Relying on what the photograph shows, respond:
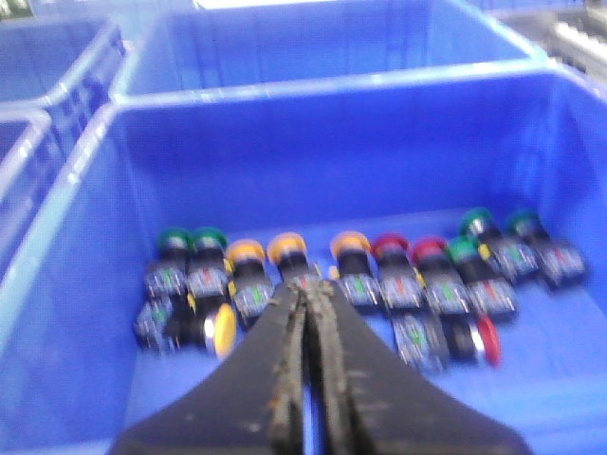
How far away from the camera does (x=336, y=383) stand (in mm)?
80

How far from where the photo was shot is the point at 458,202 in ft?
1.70

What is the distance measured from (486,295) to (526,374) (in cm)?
6.7

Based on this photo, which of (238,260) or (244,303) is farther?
(238,260)

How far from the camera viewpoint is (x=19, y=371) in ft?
0.74

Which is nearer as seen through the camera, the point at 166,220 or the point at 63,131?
the point at 63,131

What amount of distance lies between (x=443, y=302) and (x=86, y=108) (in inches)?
15.79

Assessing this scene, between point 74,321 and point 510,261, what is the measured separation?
1.170ft

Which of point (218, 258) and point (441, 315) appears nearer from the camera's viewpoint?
point (441, 315)

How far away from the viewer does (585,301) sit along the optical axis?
0.41 m

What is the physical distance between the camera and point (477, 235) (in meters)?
0.46

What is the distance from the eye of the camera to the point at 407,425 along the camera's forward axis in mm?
63

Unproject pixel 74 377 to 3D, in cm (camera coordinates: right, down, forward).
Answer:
(-13.6, 10.1, 27.7)

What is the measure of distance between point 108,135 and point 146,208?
0.09 m

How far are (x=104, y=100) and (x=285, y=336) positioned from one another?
1.645 ft

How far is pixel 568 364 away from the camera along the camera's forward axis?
37.2 centimetres

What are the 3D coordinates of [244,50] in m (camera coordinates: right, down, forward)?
(-0.090, -0.234, 0.701)

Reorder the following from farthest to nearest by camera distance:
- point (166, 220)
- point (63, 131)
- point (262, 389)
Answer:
point (166, 220) > point (63, 131) > point (262, 389)

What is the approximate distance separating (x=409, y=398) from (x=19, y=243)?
12.83 inches

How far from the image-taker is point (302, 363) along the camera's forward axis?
0.10m

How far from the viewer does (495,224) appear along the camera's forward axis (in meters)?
0.47

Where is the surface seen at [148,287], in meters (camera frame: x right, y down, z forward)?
(-0.138, 0.072, 0.412)

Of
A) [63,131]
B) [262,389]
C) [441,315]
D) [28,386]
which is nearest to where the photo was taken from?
[262,389]
